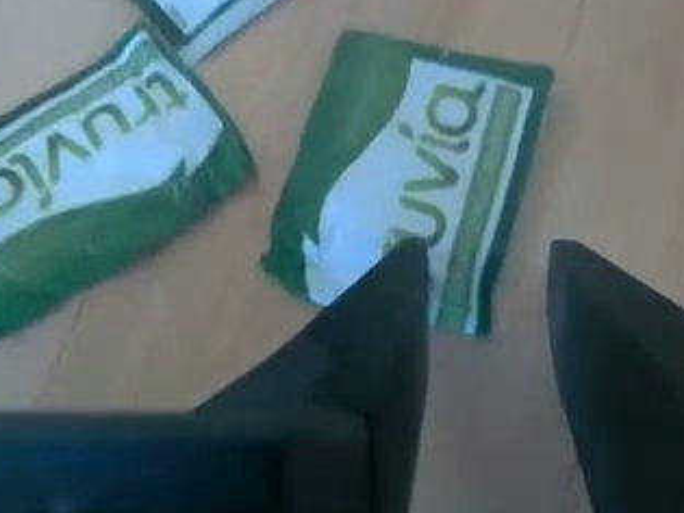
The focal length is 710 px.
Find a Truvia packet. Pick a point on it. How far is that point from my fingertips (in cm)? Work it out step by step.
Where the fingertips would meet: at (484, 291), depth: about 10.9 cm
Truvia packet: at (415, 148), depth: about 11.9 cm
Forward = object depth - fingertip depth = 11.9 - 10.9 = 1.0 cm
Right of the fingertips: about -1.1 cm
Down from the fingertips: about -2.2 cm
Total distance = sqrt(forward^2 + right^2 + down^2) = sqrt(1.0^2 + (-1.1)^2 + (-2.2)^2) = 2.7 cm
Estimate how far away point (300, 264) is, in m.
0.11
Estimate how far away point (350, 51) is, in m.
0.13
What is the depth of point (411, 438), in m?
0.10
